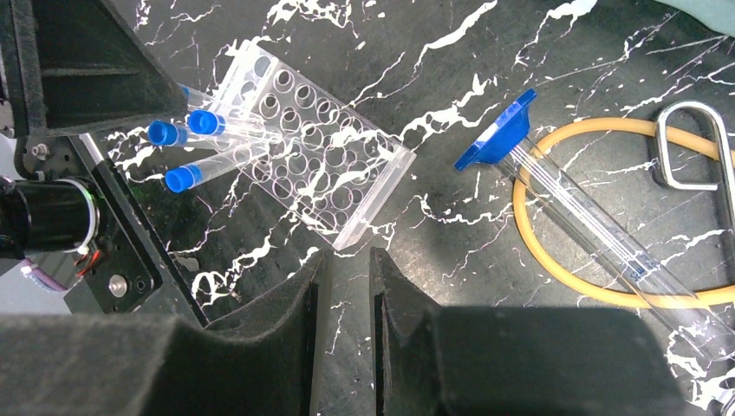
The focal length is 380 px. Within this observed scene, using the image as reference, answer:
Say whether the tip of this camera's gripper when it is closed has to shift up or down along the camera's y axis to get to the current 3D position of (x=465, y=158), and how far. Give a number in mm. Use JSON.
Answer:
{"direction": "up", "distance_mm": 47}

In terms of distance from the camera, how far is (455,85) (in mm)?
241

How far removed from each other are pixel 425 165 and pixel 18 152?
1.271ft

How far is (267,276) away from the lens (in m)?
0.292

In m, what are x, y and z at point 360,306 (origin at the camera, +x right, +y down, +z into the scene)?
(-0.005, 0.068, 0.269)

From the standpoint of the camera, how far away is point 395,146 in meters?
0.254

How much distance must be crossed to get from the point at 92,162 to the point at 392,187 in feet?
0.938

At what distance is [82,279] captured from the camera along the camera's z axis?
1.157ft

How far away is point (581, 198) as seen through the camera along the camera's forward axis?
0.222 metres

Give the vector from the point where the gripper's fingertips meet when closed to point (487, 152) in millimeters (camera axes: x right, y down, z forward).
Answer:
(70, -49, 47)

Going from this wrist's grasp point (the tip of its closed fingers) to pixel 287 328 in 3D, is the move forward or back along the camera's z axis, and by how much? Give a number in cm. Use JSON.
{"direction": "back", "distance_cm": 7.2}

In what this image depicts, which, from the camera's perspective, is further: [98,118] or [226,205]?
[226,205]

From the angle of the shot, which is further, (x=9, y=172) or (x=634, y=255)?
(x=9, y=172)

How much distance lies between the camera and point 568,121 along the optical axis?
0.223 meters

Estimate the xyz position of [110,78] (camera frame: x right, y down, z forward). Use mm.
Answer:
(-113, -59, 163)

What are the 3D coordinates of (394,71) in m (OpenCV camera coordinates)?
(0.018, -0.094, 0.252)

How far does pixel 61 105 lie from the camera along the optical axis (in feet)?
0.489

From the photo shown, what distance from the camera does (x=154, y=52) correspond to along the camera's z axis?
31.2 centimetres

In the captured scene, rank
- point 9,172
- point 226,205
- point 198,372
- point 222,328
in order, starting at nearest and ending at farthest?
point 198,372 → point 222,328 → point 226,205 → point 9,172

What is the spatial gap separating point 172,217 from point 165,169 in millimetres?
41

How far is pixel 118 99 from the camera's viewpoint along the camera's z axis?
16.9 centimetres

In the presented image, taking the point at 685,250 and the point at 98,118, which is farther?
the point at 685,250

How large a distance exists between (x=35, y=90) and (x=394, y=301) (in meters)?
0.145

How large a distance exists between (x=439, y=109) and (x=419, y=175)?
4.5cm

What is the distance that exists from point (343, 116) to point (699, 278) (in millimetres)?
234

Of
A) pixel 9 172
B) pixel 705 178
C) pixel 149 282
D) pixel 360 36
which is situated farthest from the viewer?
pixel 9 172

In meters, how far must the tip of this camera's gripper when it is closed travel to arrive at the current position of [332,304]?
0.137
